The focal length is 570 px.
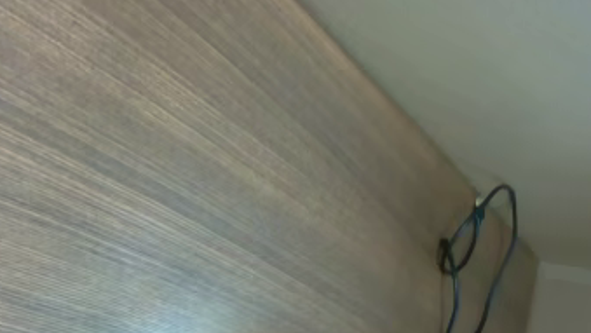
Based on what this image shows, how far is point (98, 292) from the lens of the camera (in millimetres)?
375

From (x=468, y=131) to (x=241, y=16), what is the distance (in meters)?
0.326

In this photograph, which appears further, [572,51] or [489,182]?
[489,182]

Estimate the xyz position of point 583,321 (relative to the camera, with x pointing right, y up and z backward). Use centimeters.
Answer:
(46.7, -25.4, -93.2)

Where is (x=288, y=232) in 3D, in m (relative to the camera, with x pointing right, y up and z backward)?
(-0.007, -0.062, -0.523)

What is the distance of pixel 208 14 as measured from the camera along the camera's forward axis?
1.505 feet

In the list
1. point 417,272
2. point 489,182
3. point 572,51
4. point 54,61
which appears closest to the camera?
point 54,61

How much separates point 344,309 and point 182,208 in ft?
0.771

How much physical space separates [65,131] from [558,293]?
2.924 ft

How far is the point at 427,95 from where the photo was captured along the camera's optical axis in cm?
63.5

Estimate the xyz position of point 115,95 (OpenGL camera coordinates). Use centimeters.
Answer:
(-12.6, 5.0, -39.3)

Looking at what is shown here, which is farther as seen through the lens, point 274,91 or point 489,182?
point 489,182

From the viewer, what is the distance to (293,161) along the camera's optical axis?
530 millimetres

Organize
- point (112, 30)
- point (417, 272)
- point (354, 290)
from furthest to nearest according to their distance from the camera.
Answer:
point (417, 272)
point (354, 290)
point (112, 30)

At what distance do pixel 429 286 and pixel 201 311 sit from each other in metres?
0.369

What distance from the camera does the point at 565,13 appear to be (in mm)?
471

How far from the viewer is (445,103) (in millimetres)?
639

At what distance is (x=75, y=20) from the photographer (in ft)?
1.224

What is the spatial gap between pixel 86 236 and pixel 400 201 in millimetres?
395

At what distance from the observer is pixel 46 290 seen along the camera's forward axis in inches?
13.70

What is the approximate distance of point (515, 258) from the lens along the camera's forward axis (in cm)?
91.6

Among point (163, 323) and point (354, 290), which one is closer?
point (163, 323)

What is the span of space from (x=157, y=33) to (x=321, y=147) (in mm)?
205
